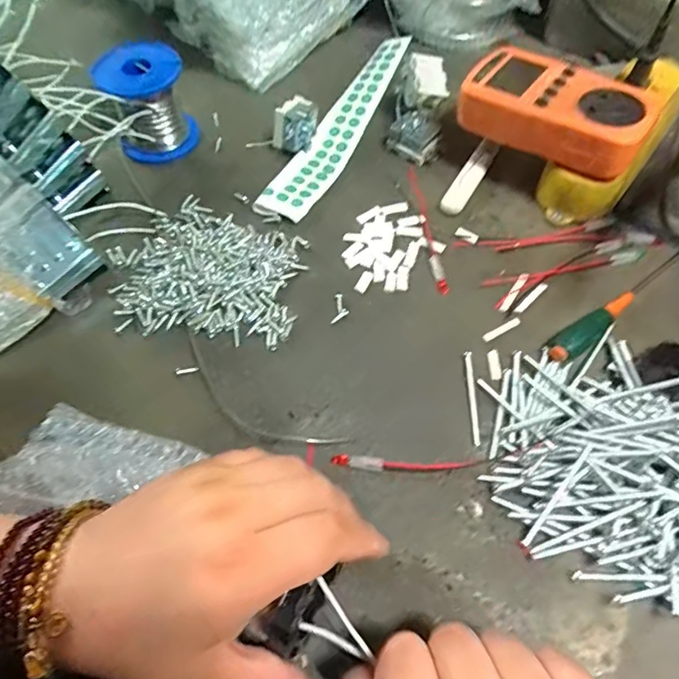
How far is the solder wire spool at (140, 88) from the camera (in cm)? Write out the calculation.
Edge pixels: (124, 44), (175, 160)
Real size ~ 9.9 cm
Size in pixels = sqrt((175 - 124)**2 + (160 - 44)**2) = 127 px
Focal length ~ 510 px
Depth = focal length * real size / size in pixels = 510 * 9.9 / 127 = 39.8 cm
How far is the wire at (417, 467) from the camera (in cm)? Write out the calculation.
Edge pixels: (330, 459), (477, 465)
Real size ~ 8.3 cm
Size in pixels = sqrt((477 - 330)**2 + (465 - 459)**2) = 147 px
Depth = focal length * real size / size in pixels = 510 * 8.3 / 147 = 28.8 cm
